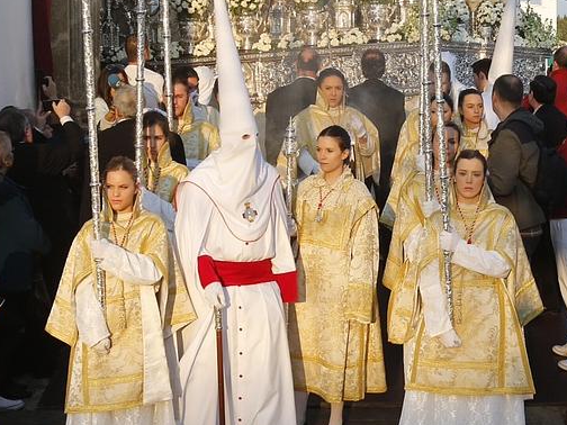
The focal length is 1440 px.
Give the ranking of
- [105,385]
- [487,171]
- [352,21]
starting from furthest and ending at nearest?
[352,21] > [487,171] > [105,385]

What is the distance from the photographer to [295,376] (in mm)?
8010

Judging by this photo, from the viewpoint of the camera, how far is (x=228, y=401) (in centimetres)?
740

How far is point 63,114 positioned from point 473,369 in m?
4.50

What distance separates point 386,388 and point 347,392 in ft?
1.84

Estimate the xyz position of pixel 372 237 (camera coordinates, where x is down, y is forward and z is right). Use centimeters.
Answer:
(14, 776, 48)

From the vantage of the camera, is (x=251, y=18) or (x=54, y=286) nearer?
(x=54, y=286)

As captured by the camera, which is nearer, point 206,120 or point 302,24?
point 206,120

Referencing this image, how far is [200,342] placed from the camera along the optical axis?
741 cm

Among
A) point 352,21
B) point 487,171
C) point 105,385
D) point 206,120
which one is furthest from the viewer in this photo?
point 352,21

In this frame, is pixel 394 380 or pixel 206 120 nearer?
pixel 394 380

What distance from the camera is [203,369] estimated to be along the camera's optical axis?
7.41 m

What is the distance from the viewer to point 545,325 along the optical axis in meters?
10.0

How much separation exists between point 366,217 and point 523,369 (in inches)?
51.5

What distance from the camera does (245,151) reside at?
24.0 feet

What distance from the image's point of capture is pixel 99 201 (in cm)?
698

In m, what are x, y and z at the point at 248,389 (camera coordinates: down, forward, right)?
(0.90, 7.35, -0.18)

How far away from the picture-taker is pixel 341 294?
7.95 meters

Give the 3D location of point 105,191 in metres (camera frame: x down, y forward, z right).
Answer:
(-0.11, 7.76, -0.95)

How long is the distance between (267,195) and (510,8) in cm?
393

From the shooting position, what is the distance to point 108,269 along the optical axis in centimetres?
698

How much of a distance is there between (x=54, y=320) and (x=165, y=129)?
1.99 meters

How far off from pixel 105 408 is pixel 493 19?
9276 mm
